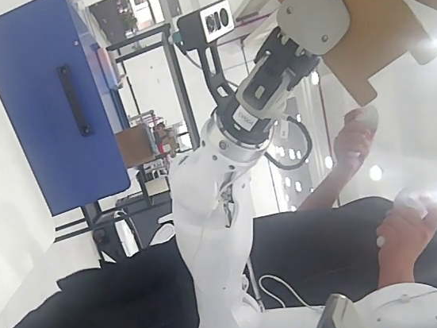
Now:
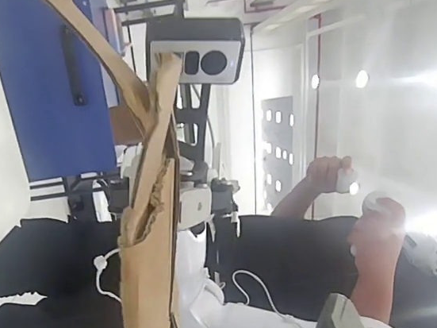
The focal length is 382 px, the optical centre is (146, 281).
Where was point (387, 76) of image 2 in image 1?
hidden
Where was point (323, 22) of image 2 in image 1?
hidden
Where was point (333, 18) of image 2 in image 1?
hidden
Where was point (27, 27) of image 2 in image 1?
[28, 75]
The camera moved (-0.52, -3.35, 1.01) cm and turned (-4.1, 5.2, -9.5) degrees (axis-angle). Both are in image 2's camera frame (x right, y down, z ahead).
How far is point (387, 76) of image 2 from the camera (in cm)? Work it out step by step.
Match in image 1: hidden, so can't triangulate
Depth ≈ 549.7 cm
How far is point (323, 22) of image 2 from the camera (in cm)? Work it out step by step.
Match in image 1: hidden, so can't triangulate
Depth ≈ 646.6 cm
